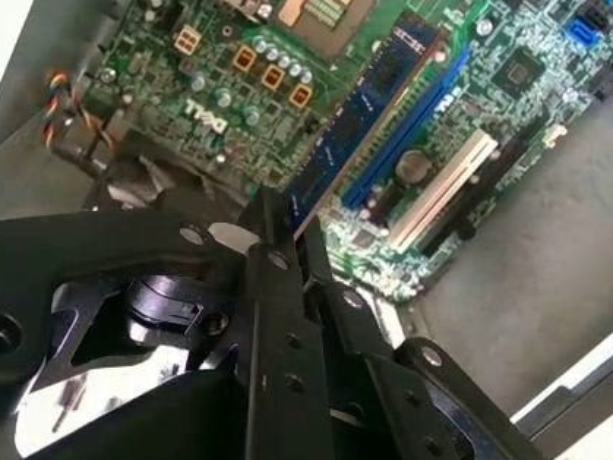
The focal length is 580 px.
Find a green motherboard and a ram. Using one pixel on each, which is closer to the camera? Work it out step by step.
Green motherboard: pixel (234, 71), depth: about 31.9 cm
Ram: pixel (372, 100), depth: about 13.3 cm
Depths: 13.3 < 31.9
Answer: ram
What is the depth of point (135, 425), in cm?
7.3
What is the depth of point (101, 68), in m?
0.319
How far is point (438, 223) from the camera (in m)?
0.363
